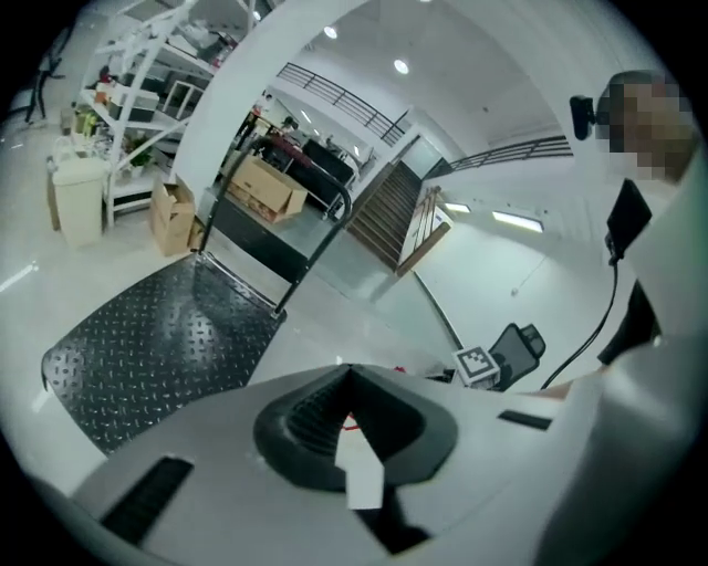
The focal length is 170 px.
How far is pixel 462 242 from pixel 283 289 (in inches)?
172.93

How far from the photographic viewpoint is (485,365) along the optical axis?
0.724 ft

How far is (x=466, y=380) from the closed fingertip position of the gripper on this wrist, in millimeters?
226

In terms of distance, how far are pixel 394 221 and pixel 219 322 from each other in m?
3.742

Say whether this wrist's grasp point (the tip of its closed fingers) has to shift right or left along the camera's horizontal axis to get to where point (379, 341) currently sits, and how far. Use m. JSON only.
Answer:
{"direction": "right", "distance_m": 0.228}

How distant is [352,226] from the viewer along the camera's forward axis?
2892mm

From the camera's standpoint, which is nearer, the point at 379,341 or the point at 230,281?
the point at 230,281

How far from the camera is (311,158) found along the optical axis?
76.04 inches

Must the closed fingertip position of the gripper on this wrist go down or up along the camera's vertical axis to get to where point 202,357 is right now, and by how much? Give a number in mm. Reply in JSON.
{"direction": "down", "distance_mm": 205}

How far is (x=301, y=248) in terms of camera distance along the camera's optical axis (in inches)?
50.78

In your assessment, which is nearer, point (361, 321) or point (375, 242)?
point (361, 321)

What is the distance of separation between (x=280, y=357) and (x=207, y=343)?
0.433 meters

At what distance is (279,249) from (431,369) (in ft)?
5.682

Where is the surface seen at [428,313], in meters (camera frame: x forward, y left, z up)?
(2.687, -1.311, -0.507)

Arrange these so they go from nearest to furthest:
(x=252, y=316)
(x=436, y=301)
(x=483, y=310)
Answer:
1. (x=252, y=316)
2. (x=483, y=310)
3. (x=436, y=301)

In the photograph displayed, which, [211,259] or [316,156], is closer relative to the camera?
[211,259]

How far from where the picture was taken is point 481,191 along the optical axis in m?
2.718

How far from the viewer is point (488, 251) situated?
2.938 metres

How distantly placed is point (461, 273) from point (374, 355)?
3064mm

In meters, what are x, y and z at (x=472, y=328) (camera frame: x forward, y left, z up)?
(2.398, -2.025, -0.756)

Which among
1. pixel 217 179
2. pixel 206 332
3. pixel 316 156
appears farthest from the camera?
pixel 316 156

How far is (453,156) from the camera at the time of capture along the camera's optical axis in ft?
18.419

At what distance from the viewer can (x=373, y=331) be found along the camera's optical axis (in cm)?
130.5

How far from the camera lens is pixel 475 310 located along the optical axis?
2.564 metres

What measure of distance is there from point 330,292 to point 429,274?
3.882 metres

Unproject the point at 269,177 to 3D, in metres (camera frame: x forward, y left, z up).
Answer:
(1.018, 0.591, 0.767)

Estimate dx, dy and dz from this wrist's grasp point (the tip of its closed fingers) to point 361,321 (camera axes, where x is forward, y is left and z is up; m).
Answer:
(1.158, -0.065, -0.235)
